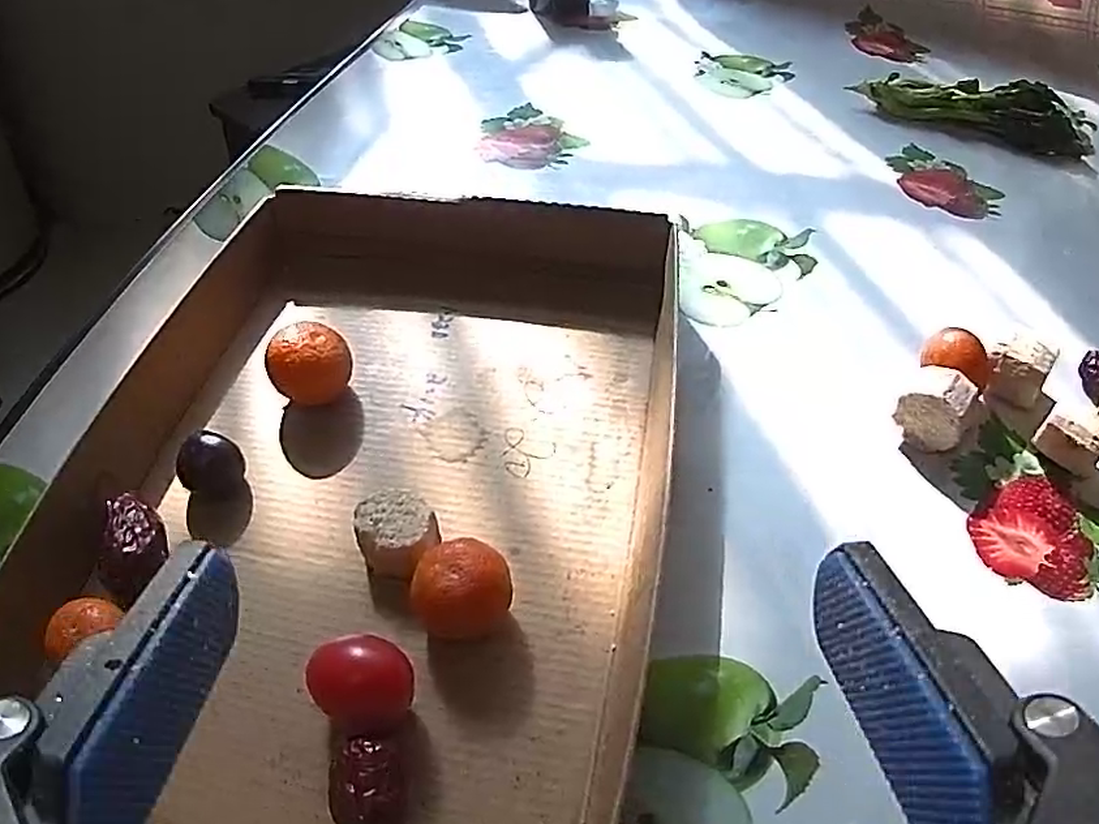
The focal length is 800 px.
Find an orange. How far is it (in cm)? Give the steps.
Location: (463, 576)
Opposite edges: (461, 537), (461, 638)
Span in pixels = 638 - 537 = 101 px
Real span ~ 3.1 cm
Depth = focal length * real span / span in pixels = 800 * 3.1 / 101 = 24.6 cm
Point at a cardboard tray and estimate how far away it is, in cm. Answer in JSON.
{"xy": [514, 335], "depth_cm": 35.2}
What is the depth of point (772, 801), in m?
0.20
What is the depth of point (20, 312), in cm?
163.8
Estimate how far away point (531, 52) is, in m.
0.62
